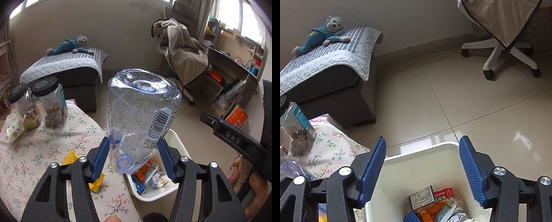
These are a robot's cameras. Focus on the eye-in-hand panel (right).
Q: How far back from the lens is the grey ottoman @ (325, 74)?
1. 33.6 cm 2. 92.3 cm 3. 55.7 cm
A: 3
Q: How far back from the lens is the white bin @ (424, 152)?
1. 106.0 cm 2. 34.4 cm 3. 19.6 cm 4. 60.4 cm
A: 2
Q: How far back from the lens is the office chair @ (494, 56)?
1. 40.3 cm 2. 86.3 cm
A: 2
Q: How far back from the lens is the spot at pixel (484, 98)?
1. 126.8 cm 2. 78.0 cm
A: 2
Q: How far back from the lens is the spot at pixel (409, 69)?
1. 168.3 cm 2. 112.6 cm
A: 2
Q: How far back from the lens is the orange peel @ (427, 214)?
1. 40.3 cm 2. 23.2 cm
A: 1
